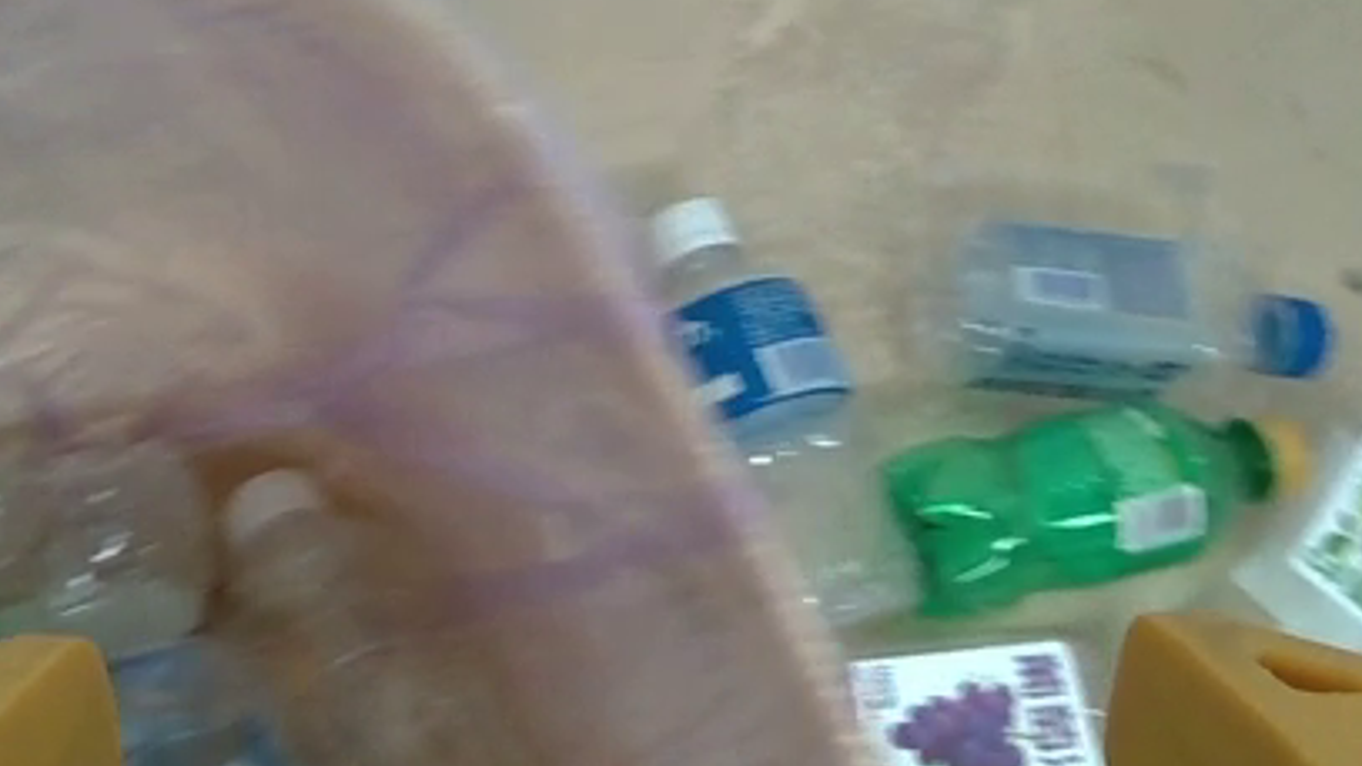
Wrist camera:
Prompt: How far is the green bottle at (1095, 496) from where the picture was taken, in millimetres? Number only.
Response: 441

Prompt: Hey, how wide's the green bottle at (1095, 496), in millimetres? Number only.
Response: 56

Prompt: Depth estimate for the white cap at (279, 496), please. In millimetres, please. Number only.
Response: 374

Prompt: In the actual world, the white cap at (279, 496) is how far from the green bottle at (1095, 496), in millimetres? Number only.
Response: 270

